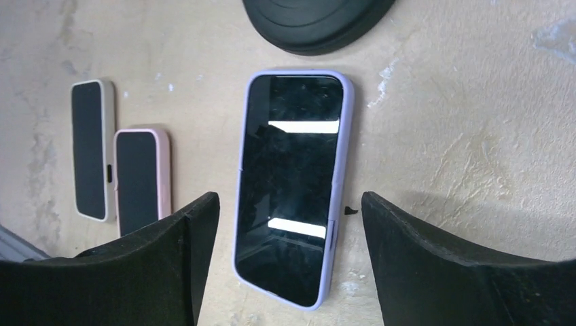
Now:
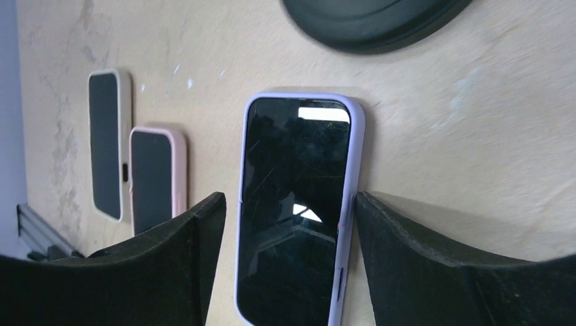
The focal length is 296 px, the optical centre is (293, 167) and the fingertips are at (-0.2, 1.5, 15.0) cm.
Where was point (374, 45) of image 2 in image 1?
[321, 45]
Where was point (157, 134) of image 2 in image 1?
[143, 132]
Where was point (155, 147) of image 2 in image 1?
[141, 144]
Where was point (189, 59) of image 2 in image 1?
[169, 66]
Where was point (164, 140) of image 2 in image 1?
[150, 137]
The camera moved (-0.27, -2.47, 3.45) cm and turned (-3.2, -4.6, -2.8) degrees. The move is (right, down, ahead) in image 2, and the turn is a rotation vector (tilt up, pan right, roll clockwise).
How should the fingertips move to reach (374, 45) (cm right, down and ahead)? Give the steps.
In image 1: (321, 45)
Lens distortion: small
With the camera's turn undone = (321, 45) rotated by (3.2, 4.6, 2.8) degrees = (353, 26)
Parallax in x = 353 − 374 = -21 px
Pixels from centre = 353 − 293 = 60 px
Depth = (focal length × move right − pixels from centre × move ahead) ÷ parallax = (296 × (-0.27) − 60 × 3.45) ÷ (-21) = (-79.92 − 207) ÷ (-21) = -286.92 ÷ (-21) = 13.7 cm
Right of the camera = (x − centre x) × depth ÷ focal length = (374 − 293) × 13.7 ÷ 296 = 3.7 cm
Down from the camera = (y − centre y) × depth ÷ focal length = (45 − 167) × 13.7 ÷ 296 = -5.6 cm
Offset = (right, down, depth) − fingertips = (3.7, -5.6, 13.7) − (-0.2, 1.5, 15.0) = (3.9, -7.1, -1.3) cm
Between the fingers? no
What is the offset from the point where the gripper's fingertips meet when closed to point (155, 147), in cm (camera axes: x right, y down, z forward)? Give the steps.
In image 1: (141, 144)
Lens distortion: small
With the camera's turn undone = (141, 144) rotated by (3.2, 4.6, 2.8) degrees = (171, 122)
Parallax in y = 122 − 147 = -25 px
Pixels from centre = 122 − 167 = -45 px
Depth = (focal length × move down − pixels from centre × move ahead) ÷ parallax = (296 × (-2.47) − (-45) × 3.45) ÷ (-25) = (-731.12 − (-155.25)) ÷ (-25) = -575.87 ÷ (-25) = 23.0 cm
Right of the camera = (x − centre x) × depth ÷ focal length = (155 − 293) × 23.0 ÷ 296 = -10.7 cm
Down from the camera = (y − centre y) × depth ÷ focal length = (147 − 167) × 23.0 ÷ 296 = -1.6 cm
Offset = (right, down, depth) − fingertips = (-10.7, -1.6, 23.0) − (-0.2, 1.5, 15.0) = (-10.5, -3.1, 8.0) cm
Between the fingers? no
